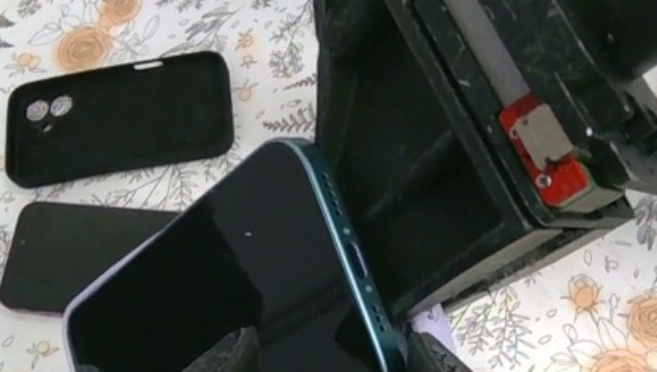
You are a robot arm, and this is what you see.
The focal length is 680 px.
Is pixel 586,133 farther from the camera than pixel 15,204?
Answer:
No.
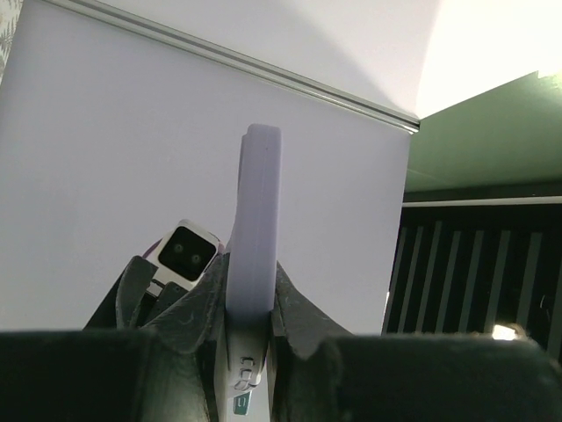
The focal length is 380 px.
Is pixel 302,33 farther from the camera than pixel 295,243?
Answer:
No.
